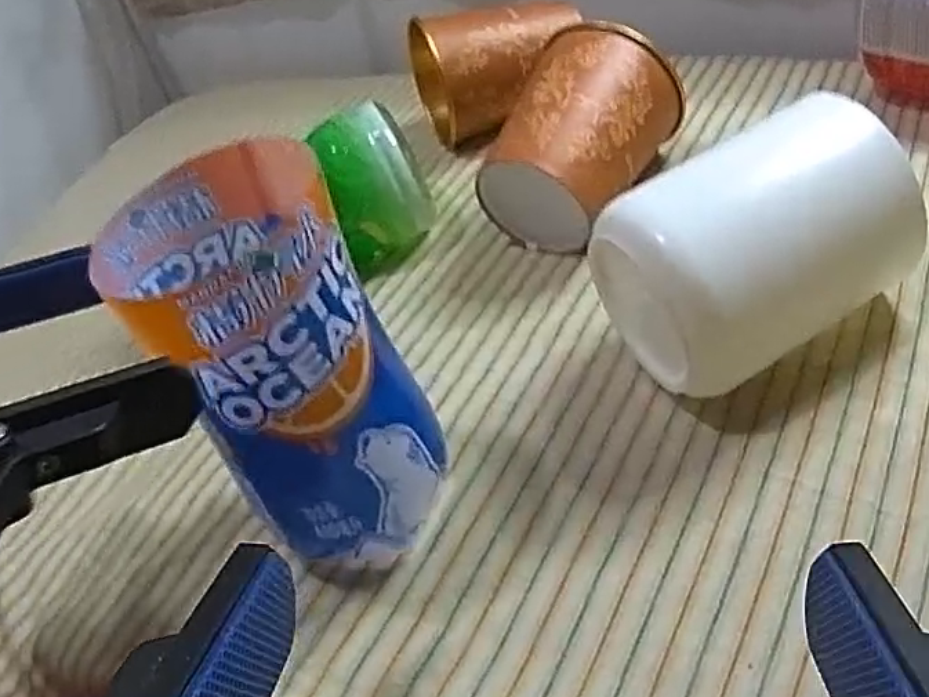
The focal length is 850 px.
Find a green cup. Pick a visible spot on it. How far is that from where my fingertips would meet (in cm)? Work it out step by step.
Where the fingertips would meet: at (559, 564), depth ~ 12.9 cm
Green cup: at (372, 175), depth ~ 34.1 cm
Forward = object depth - fingertip depth = 34.1 - 12.9 = 21.2 cm
Right of the fingertips ~ -7.5 cm
Down from the fingertips ~ -10.0 cm
Straight-line distance = sqrt(forward**2 + right**2 + down**2) = sqrt(21.2**2 + (-7.5)**2 + (-10.0)**2) = 24.6 cm
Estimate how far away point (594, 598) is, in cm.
23.3
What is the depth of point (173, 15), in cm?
60.4
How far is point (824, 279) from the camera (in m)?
0.25
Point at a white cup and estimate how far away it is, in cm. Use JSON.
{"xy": [755, 244], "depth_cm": 23.7}
